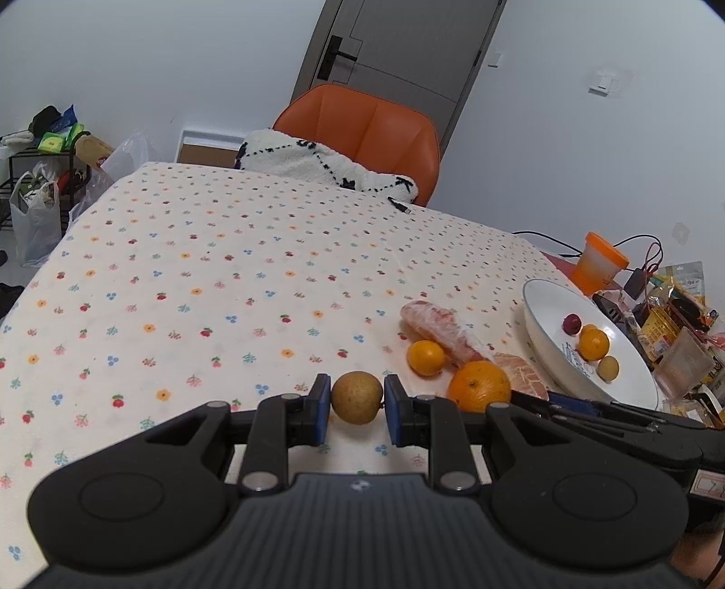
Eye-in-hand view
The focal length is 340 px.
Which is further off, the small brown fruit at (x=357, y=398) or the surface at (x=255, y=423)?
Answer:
The small brown fruit at (x=357, y=398)
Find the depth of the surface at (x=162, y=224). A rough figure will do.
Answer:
About 10 in
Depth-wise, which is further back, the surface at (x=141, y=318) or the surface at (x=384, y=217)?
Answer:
The surface at (x=384, y=217)
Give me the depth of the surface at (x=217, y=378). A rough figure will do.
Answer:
About 7 in
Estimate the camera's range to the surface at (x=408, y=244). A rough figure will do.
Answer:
About 16 in
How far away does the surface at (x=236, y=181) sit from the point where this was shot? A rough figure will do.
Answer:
About 16 in
